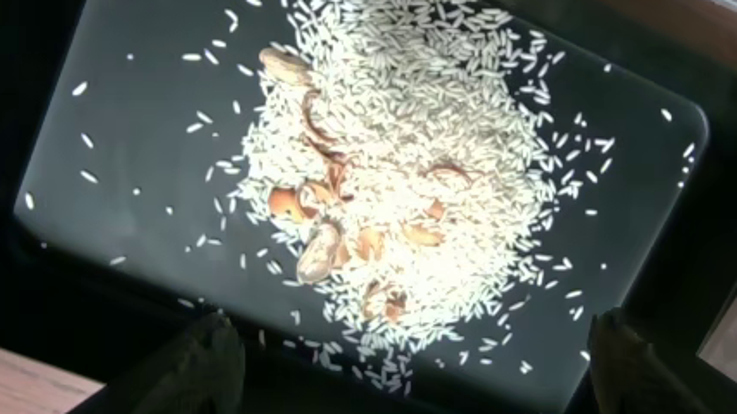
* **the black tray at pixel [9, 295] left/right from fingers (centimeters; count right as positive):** -15
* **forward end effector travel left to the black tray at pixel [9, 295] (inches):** 3
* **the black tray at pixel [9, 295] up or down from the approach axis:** down
